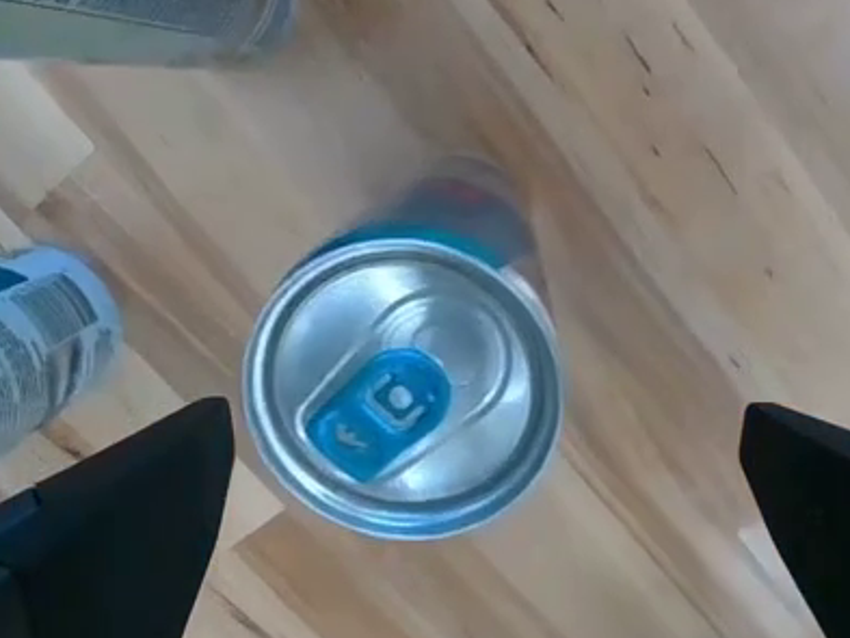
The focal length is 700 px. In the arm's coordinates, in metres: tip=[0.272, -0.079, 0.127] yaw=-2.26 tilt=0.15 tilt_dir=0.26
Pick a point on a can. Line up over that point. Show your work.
Can: pixel (401, 383)
Going straight down, the gripper lands at: (508, 418)
Error right in the picture ~ -0.016 m
Error up in the picture ~ 0.006 m
Picture right, in the arm's axes = (cos(yaw), sin(yaw)) = (cos(-2.26), sin(-2.26)) = (-0.636, -0.772)
Picture up, in the arm's axes = (-sin(yaw), cos(yaw)) = (0.772, -0.636)
Move = error right * picture right + error up * picture up = -0.016 * (-0.636, -0.772) + 0.006 * (0.772, -0.636) = (0.015, 0.009) m
Goal = tip + move = (0.272, -0.079) + (0.015, 0.009) = (0.287, -0.070) m
Distance to move = sqrt(0.015**2 + 0.009**2) = 0.017 m
Lined up already (within 0.02 m)? 0.017 < 0.02, so yes
